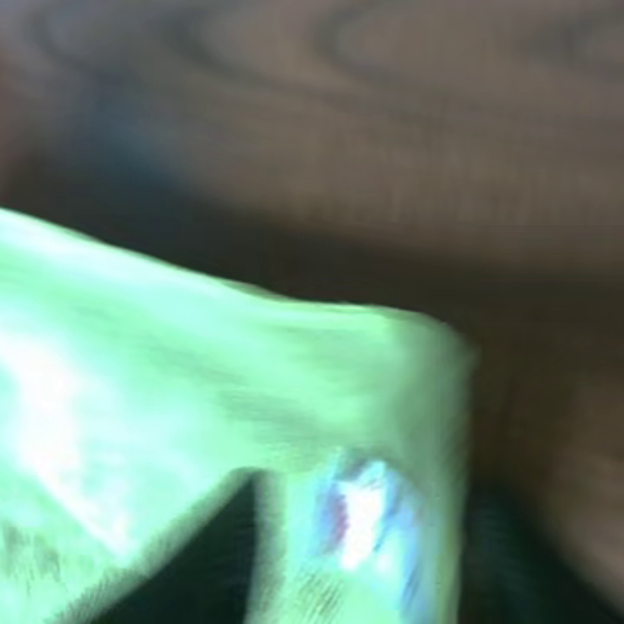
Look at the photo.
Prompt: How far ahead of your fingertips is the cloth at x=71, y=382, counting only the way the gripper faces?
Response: 5.1 inches

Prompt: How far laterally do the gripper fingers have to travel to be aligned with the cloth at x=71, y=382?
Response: Left by 4.9 inches

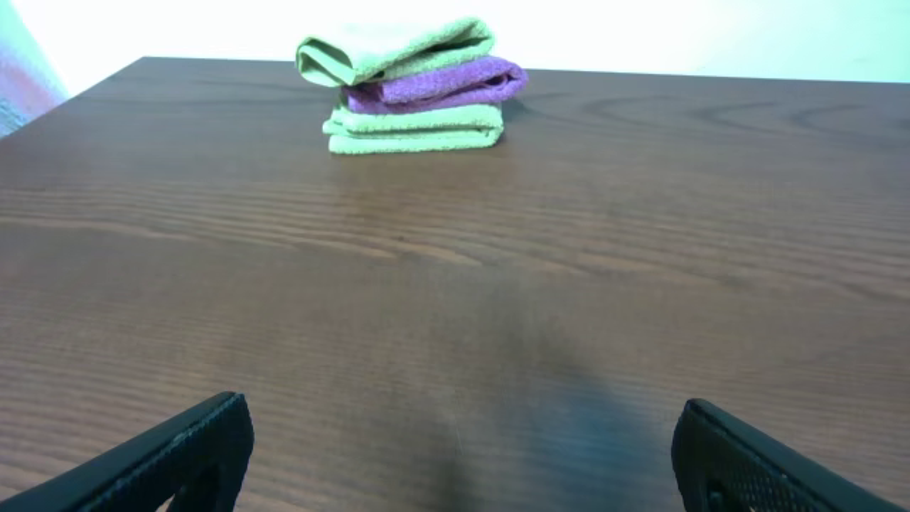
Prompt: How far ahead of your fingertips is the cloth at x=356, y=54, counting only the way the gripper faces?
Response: 12.3 inches

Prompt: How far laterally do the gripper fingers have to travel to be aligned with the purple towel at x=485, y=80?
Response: Right by 1.0 inches

